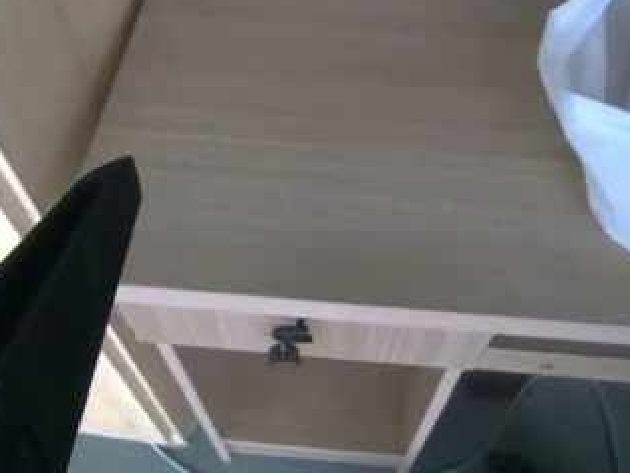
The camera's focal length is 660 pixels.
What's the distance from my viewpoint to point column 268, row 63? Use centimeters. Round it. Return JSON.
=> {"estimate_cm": 56}
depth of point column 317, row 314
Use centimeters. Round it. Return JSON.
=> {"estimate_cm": 46}
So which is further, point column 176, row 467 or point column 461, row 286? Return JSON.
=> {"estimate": "point column 176, row 467"}
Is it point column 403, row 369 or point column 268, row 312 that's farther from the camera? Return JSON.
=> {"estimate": "point column 403, row 369"}
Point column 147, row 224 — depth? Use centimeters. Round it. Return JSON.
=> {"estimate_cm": 48}
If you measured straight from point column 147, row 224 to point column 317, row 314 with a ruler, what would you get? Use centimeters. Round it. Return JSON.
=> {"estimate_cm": 14}
